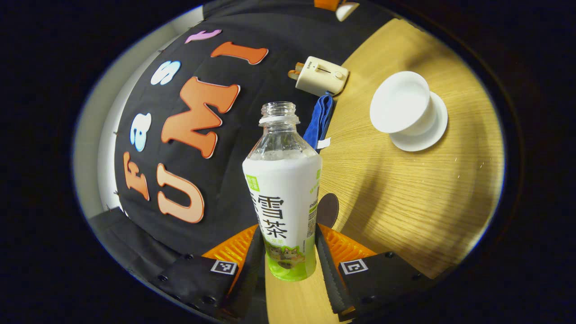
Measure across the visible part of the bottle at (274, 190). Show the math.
True size ≈ 4.7 cm
Edge pixels: (249, 189), (318, 193)
Apparent size = √((318 − 249)² + (193 − 189)²) = 69 px
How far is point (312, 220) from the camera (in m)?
0.103
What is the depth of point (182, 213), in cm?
52.3
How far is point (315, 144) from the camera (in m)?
0.415
